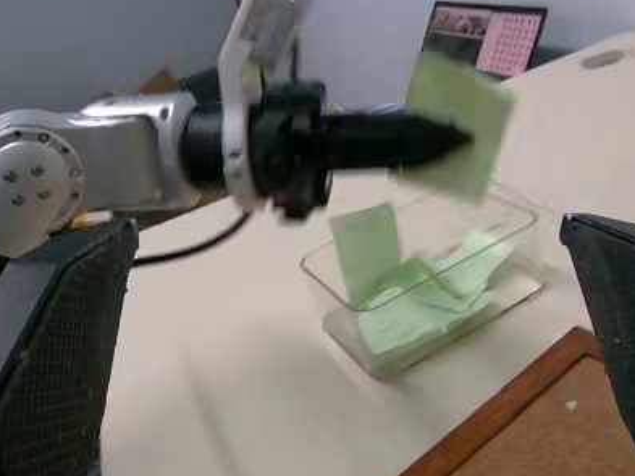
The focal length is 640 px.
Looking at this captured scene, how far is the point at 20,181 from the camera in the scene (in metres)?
0.281

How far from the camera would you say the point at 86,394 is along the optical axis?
0.252 ft

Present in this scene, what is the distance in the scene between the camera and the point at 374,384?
395mm

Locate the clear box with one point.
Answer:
[432,278]

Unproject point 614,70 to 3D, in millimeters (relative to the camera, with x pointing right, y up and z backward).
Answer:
(357, 203, -763)

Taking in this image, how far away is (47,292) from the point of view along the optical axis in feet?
0.231

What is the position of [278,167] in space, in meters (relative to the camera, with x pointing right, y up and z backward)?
(-0.018, 0.034, -0.297)

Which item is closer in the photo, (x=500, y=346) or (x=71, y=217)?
(x=71, y=217)

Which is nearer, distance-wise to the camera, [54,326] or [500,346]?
[54,326]

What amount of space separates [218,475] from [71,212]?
16.9cm

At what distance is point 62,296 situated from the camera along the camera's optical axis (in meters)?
0.072

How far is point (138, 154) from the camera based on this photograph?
0.308 m

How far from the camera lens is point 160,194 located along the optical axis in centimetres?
32.4

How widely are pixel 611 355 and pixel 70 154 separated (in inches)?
10.16

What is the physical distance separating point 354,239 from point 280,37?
0.628ft

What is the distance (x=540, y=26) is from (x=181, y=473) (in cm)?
91.3

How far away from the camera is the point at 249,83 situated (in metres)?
0.293
